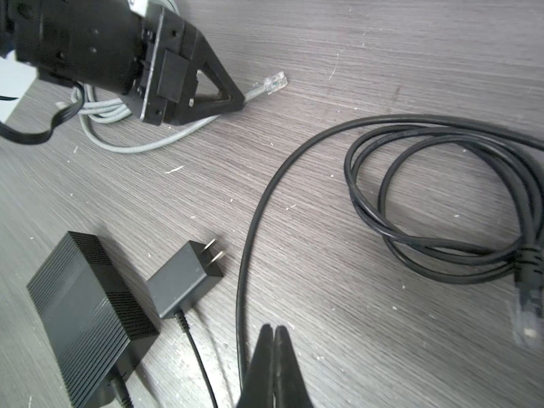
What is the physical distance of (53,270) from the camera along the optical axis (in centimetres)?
23.3

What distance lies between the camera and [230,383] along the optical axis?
0.170 meters

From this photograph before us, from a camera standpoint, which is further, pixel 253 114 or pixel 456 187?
pixel 253 114

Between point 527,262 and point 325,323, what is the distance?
11.6 cm

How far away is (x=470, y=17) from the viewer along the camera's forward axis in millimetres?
189

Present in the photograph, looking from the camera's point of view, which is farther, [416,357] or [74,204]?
[74,204]

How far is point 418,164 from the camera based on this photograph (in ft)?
0.554

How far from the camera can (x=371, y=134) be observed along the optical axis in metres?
0.179

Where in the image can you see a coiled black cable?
[528, 259]

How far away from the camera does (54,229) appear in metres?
0.296

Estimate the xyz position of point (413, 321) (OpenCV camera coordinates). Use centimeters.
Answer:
(9.1, 7.0, 14.2)

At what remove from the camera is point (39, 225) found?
30.9cm

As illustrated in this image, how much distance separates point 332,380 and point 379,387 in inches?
1.13

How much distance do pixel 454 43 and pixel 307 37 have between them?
0.442ft

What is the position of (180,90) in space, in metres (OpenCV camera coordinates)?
(-0.072, -0.083, 0.182)

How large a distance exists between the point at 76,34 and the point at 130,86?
3.5 cm

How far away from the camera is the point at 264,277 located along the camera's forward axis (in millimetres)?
184

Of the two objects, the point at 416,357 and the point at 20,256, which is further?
the point at 20,256
